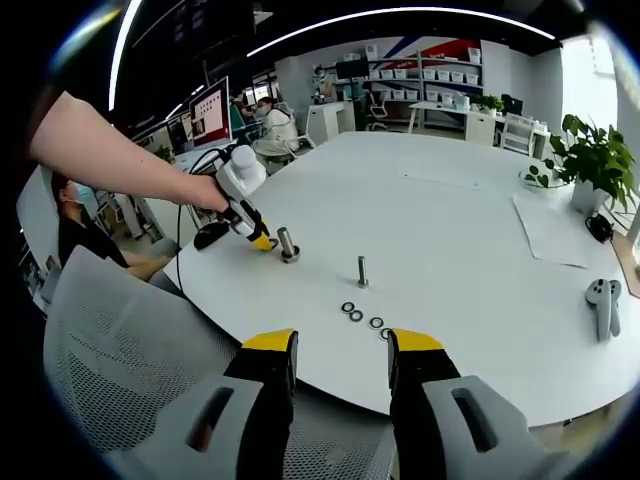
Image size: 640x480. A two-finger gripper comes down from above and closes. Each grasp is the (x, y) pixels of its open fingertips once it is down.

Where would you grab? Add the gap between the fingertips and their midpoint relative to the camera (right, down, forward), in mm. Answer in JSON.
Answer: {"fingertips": [[270, 250], [303, 237]], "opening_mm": 65, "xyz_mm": [-86, 13, 380]}

